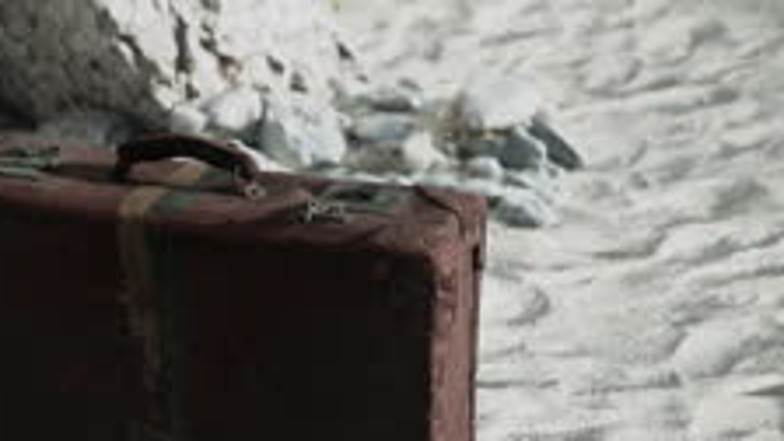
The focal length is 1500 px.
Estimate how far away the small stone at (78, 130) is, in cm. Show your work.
Opposite edges: (37, 126), (132, 132)
True size ≈ 34.2 cm
Size in pixels = √((132 − 37)² + (132 − 126)²) = 95 px
Depth = focal length × true size / size in pixels = 1500 × 34.2 / 95 = 540.0 cm
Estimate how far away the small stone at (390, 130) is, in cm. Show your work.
Opposite edges: (348, 130), (421, 123)
True size ≈ 25.9 cm
Size in pixels = √((421 − 348)² + (130 − 123)²) = 73 px
Depth = focal length × true size / size in pixels = 1500 × 25.9 / 73 = 532.2 cm
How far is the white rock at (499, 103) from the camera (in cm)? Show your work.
Opposite edges: (454, 109), (542, 96)
True size ≈ 31.9 cm
Size in pixels = √((542 − 454)² + (109 − 96)²) = 89 px
Depth = focal length × true size / size in pixels = 1500 × 31.9 / 89 = 537.6 cm
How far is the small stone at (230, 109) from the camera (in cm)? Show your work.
Opposite edges: (198, 109), (263, 109)
True size ≈ 23.0 cm
Size in pixels = 263 − 198 = 65 px
Depth = focal length × true size / size in pixels = 1500 × 23.0 / 65 = 530.8 cm
